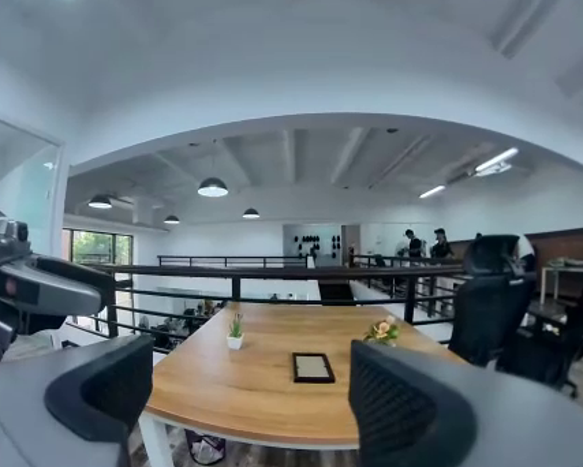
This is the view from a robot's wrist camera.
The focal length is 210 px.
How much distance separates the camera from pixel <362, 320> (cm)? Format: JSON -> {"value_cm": 102}
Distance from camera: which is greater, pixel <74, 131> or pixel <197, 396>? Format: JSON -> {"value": "pixel <74, 131>"}
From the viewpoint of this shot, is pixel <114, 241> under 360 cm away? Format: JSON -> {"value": false}
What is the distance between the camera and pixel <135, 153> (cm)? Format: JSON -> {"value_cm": 162}
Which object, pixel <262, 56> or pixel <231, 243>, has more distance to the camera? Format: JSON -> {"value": "pixel <231, 243>"}
